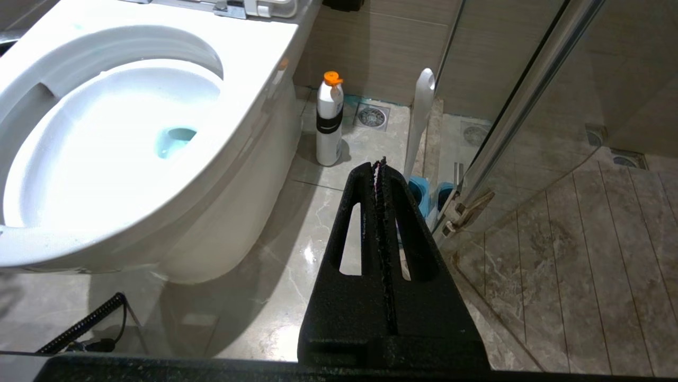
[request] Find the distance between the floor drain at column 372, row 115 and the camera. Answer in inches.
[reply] roughly 40.9 inches
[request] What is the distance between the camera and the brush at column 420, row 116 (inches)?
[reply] roughly 19.8 inches
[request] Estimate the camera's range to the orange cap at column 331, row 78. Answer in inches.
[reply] roughly 27.8 inches
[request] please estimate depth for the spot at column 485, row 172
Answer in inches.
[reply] roughly 16.2 inches
